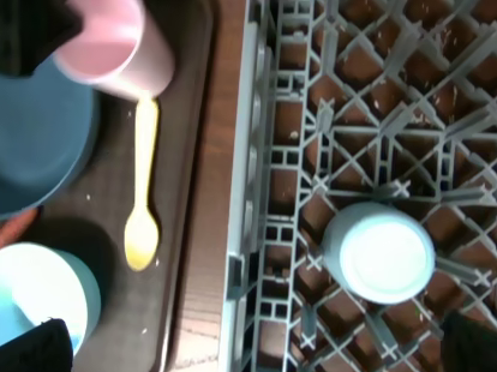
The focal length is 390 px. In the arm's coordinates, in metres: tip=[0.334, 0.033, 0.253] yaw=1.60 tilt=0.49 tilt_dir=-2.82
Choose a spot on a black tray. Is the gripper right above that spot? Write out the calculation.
Black tray: pixel (120, 364)
Going straight down, the gripper lands at: (292, 260)
Error right in the picture ≈ -0.166 m
Error up in the picture ≈ -0.107 m
Picture right, in the arm's axes = (cos(yaw), sin(yaw)) = (cos(1.60), sin(1.60)) = (-0.029, 1.000)
Picture up, in the arm's axes = (-sin(yaw), cos(yaw)) = (-1.000, -0.029)
Move = error right × picture right + error up × picture up = -0.166 × (-0.029, 1.000) + (-0.107) × (-1.000, -0.029) = (0.112, -0.163) m
Target = tip + move = (0.334, 0.033) + (0.112, -0.163) = (0.446, -0.130) m
Length of the move = √(0.112² + (-0.163)²) = 0.198 m
Lined up (within 0.02 m)? 0.198 ≥ 0.02, so no
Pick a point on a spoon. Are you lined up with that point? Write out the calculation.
Spoon: pixel (141, 228)
Going straight down, the gripper lands at: (292, 260)
Error right in the picture ≈ -0.143 m
Error up in the picture ≈ 0.025 m
Picture right, in the arm's axes = (cos(yaw), sin(yaw)) = (cos(1.60), sin(1.60)) = (-0.029, 1.000)
Picture up, in the arm's axes = (-sin(yaw), cos(yaw)) = (-1.000, -0.029)
Move = error right × picture right + error up × picture up = -0.143 × (-0.029, 1.000) + 0.025 × (-1.000, -0.029) = (-0.021, -0.144) m
Target = tip + move = (0.334, 0.033) + (-0.021, -0.144) = (0.313, -0.111) m
Length of the move = √((-0.021)² + (-0.144)²) = 0.146 m
Lined up (within 0.02 m)? 0.146 ≥ 0.02, so no
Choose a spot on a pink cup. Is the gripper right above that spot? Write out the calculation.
Pink cup: pixel (117, 59)
Going straight down, the gripper lands at: (292, 260)
Error right in the picture ≈ -0.135 m
Error up in the picture ≈ 0.160 m
Picture right, in the arm's axes = (cos(yaw), sin(yaw)) = (cos(1.60), sin(1.60)) = (-0.029, 1.000)
Picture up, in the arm's axes = (-sin(yaw), cos(yaw)) = (-1.000, -0.029)
Move = error right × picture right + error up × picture up = -0.135 × (-0.029, 1.000) + 0.160 × (-1.000, -0.029) = (-0.156, -0.140) m
Target = tip + move = (0.334, 0.033) + (-0.156, -0.140) = (0.178, -0.107) m
Length of the move = √((-0.156)² + (-0.140)²) = 0.210 m
Lined up (within 0.02 m)? 0.210 ≥ 0.02, so no
